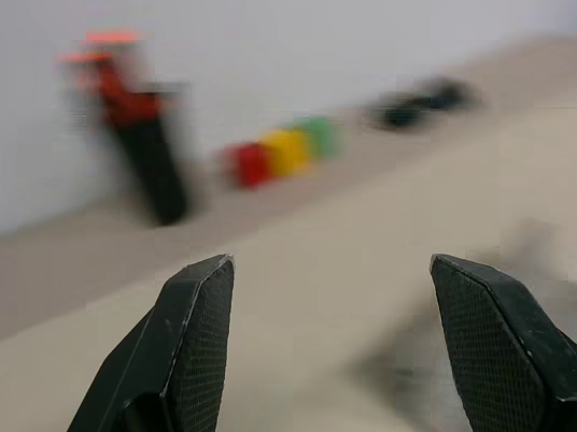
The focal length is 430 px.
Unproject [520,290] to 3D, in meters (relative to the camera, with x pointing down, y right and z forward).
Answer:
(0.014, 0.042, 0.075)

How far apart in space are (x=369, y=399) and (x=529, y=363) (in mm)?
191

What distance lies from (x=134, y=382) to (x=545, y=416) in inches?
2.30

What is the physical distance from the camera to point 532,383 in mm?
60

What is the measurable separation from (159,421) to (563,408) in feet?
0.184

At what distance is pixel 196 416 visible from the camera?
2.67 inches

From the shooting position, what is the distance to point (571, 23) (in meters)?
0.824

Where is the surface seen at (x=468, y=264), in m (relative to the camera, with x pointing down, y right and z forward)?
(0.011, 0.040, 0.092)

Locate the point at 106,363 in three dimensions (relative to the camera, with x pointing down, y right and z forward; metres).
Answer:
(0.023, -0.028, 0.065)

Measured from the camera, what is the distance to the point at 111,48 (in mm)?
386

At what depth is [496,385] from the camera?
70mm

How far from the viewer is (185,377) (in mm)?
65

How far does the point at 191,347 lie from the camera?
0.068 metres

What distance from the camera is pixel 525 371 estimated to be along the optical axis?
62 millimetres

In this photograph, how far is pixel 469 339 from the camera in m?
0.082
